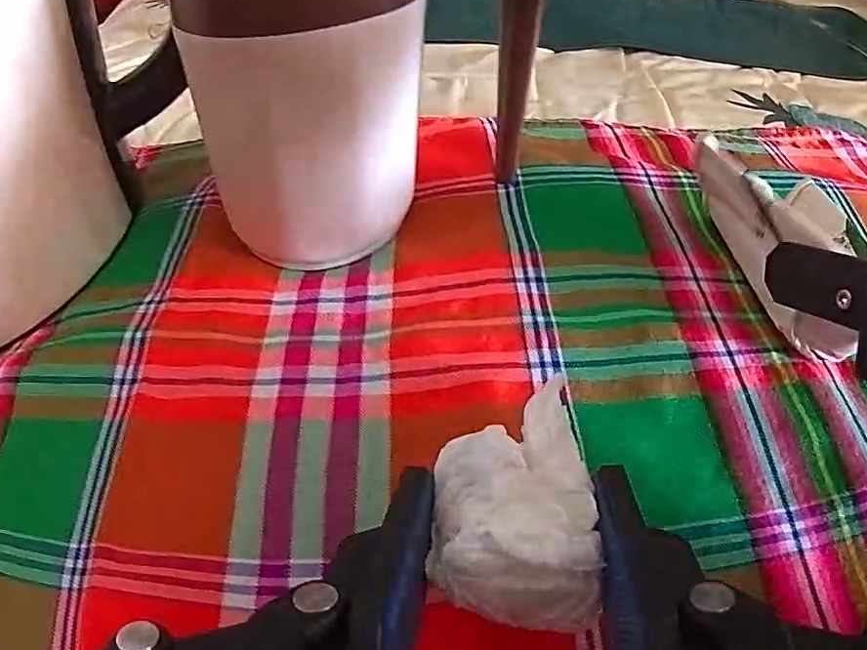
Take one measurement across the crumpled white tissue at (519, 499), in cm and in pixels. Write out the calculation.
Physical size: about 3.0 cm
Opposite edges: (436, 493), (596, 506)
Size in pixels = sqrt((596 - 436)^2 + (506 - 493)^2) = 161 px
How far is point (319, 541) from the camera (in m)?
0.137
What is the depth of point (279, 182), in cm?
17.7
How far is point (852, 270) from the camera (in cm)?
13.7
